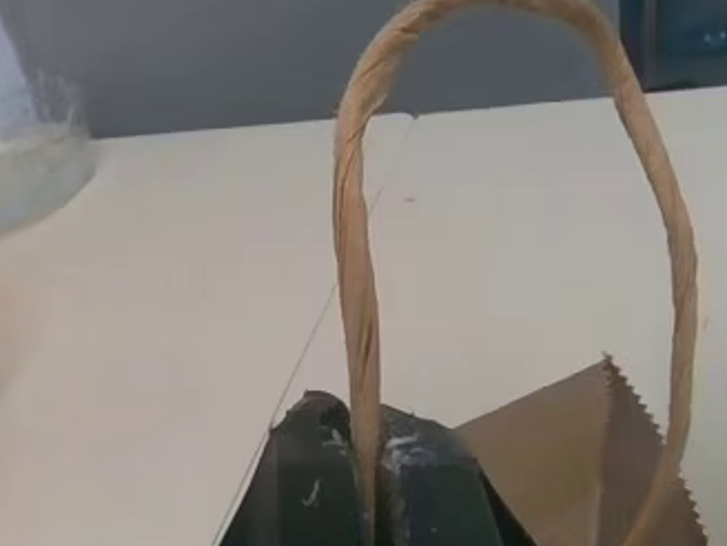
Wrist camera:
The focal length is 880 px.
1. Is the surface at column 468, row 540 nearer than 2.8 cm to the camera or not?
no
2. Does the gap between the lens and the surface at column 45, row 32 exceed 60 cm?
yes
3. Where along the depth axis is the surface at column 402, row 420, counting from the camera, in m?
The depth is 0.082 m.
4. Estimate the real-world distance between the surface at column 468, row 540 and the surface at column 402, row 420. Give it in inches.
Close to 0.7 in.
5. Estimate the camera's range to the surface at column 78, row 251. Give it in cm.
It's about 58.0 cm away.
